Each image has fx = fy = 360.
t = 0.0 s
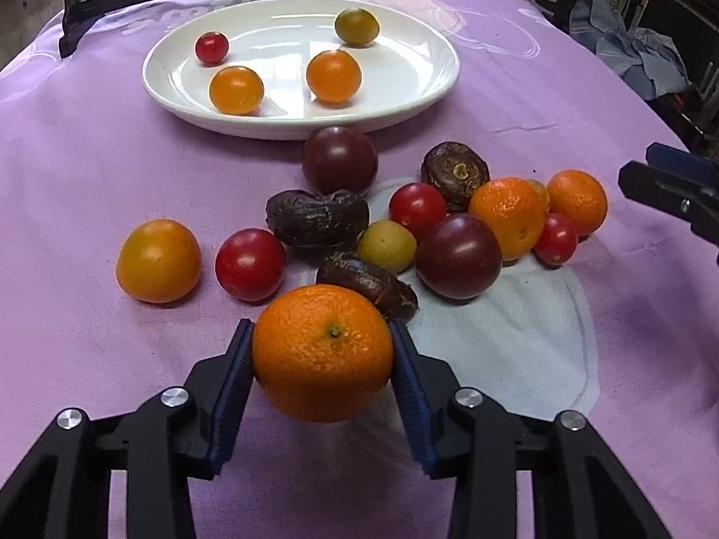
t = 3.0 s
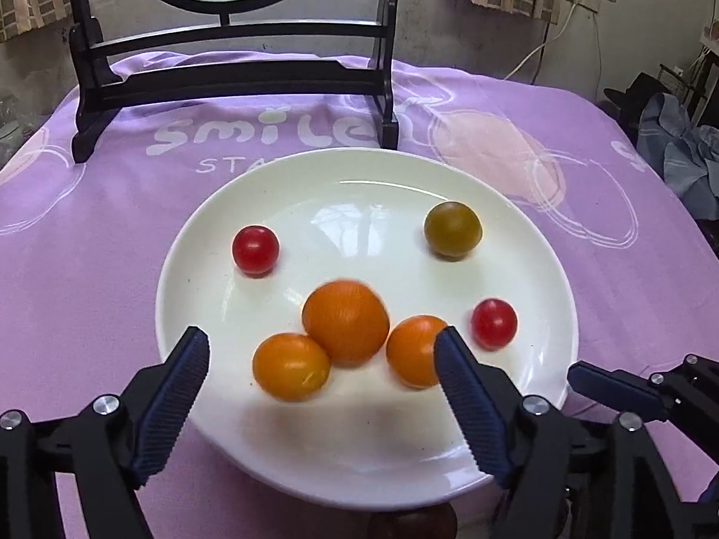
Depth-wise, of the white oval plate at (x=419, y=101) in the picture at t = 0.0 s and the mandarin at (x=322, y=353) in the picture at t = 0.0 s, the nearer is the mandarin.
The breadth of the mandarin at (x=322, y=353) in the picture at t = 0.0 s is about 4.2 cm.
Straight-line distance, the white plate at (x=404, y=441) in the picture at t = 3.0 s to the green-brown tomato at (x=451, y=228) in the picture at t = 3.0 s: 13.7 cm.
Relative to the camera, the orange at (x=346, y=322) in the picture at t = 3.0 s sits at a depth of 17.0 cm.
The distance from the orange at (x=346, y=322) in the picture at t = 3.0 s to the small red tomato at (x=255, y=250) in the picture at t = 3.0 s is 7.9 cm.
